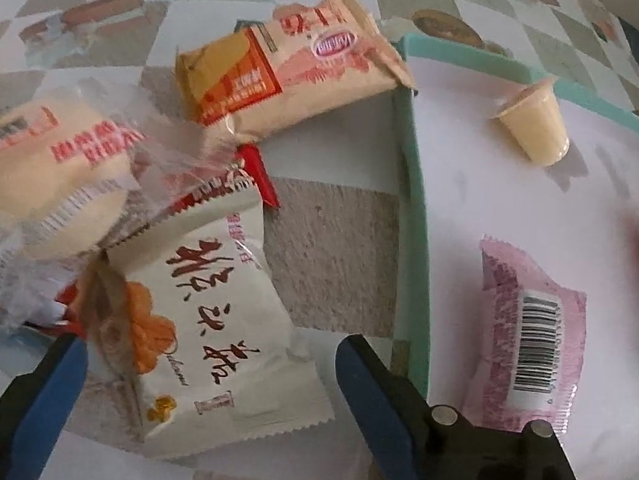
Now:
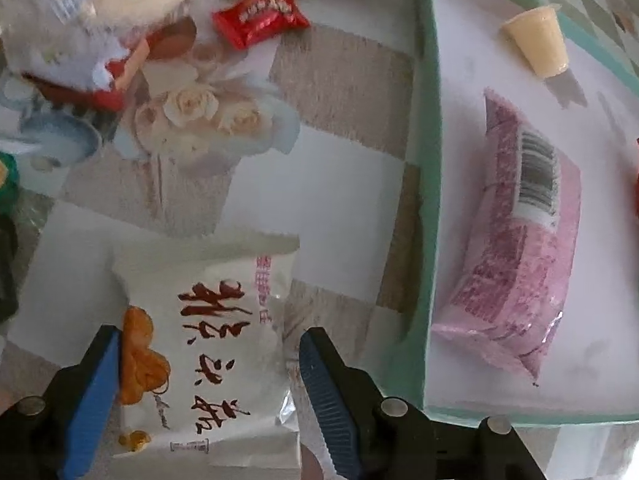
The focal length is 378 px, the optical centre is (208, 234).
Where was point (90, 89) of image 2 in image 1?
[42, 323]
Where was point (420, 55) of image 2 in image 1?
[405, 194]
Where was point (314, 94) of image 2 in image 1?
[287, 281]
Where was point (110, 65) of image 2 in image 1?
[59, 296]
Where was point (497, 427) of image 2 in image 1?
on the gripper
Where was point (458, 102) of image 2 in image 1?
[450, 242]
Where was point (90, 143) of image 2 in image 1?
hidden
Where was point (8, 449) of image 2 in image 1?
on the gripper
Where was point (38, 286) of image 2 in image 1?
out of view
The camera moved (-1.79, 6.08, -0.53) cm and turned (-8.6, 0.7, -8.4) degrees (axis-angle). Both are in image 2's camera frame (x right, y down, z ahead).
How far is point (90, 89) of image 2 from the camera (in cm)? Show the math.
In image 1: (42, 323)
Lens distortion: too large to triangulate
Estimated depth ≈ 13.4 cm
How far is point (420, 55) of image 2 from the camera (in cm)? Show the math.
In image 1: (405, 194)
Lens distortion: too large to triangulate
Estimated depth ≈ 15.2 cm
